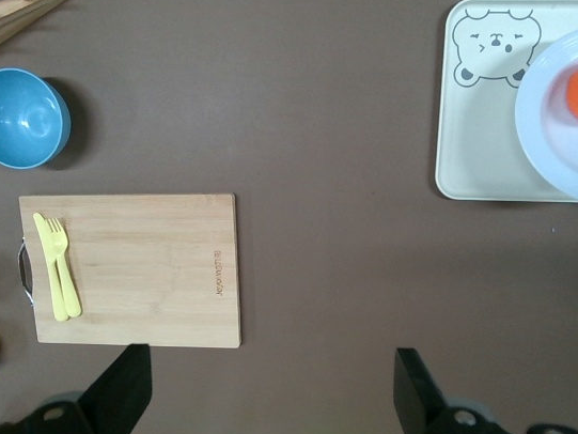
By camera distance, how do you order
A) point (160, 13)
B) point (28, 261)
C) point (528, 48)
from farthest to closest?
1. point (28, 261)
2. point (160, 13)
3. point (528, 48)

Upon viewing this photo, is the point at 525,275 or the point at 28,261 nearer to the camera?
the point at 525,275

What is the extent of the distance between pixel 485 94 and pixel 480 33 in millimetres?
80

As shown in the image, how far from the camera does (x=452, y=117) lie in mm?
566

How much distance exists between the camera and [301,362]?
0.651 m

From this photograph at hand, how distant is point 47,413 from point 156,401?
0.649 m

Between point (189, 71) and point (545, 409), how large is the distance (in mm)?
738

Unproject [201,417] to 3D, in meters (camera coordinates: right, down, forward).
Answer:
(-0.144, 0.330, 0.684)

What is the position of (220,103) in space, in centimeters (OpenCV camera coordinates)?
(-9.7, -16.3, 59.4)

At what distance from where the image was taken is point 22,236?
0.658 meters

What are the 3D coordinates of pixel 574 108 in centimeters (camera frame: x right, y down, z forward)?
(37.0, -14.1, 52.2)

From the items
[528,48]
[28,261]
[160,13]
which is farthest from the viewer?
[28,261]

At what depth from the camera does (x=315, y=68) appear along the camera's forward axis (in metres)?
0.574

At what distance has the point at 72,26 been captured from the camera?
1.951 ft

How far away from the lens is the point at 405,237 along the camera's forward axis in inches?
23.73

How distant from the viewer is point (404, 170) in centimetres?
58.7

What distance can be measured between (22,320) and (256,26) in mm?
594

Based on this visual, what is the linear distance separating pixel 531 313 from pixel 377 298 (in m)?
0.228

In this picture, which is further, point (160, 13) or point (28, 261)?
point (28, 261)

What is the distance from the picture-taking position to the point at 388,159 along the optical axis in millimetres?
587

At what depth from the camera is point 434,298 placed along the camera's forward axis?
2.013 feet

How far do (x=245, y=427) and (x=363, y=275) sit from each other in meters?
0.322
